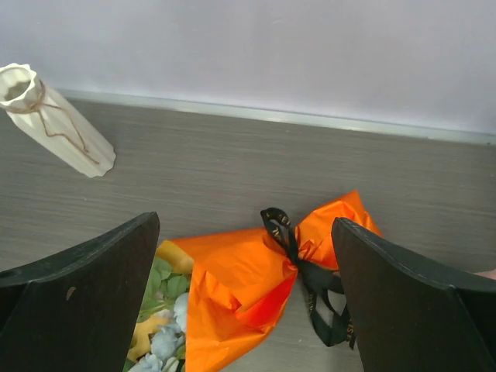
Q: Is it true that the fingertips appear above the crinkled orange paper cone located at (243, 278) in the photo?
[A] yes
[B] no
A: A
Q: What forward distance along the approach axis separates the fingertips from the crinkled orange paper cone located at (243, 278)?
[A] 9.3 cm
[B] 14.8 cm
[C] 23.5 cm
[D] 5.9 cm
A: A
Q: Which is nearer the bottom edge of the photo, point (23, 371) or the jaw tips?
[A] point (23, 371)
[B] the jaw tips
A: A
